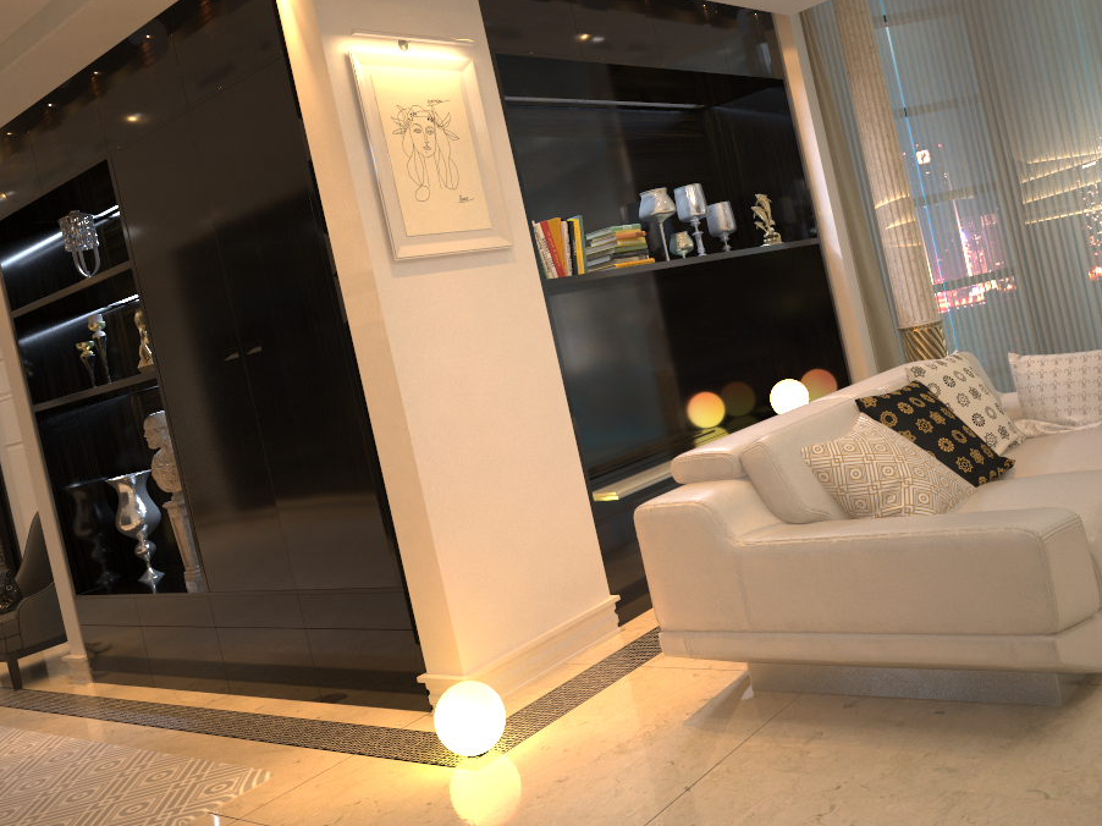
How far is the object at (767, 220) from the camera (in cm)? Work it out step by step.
Edges: (757, 193), (772, 244)
True size: about 29.0 cm
Size in the image = sqrt((772 - 757)^2 + (244 - 193)^2) = 53 px
Focal length: about 1080 px
Depth = focal length * true size / size in the image = 1080 * 29.0 / 53 = 590.9 cm
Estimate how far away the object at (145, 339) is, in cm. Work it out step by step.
Edges: (139, 306), (144, 371)
True size: about 30.1 cm
Size in the image = sqrt((144 - 139)^2 + (371 - 306)^2) = 65 px
Depth = focal length * true size / size in the image = 1080 * 30.1 / 65 = 500.1 cm
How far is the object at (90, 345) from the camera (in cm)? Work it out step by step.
Edges: (88, 315), (95, 385)
True size: about 34.0 cm
Size in the image = sqrt((95 - 88)^2 + (385 - 315)^2) = 70 px
Depth = focal length * true size / size in the image = 1080 * 34.0 / 70 = 524.6 cm
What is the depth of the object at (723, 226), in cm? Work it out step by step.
Edges: (717, 202), (727, 251)
True size: about 27.7 cm
Size in the image = sqrt((727 - 717)^2 + (251 - 202)^2) = 50 px
Depth = focal length * true size / size in the image = 1080 * 27.7 / 50 = 598.3 cm
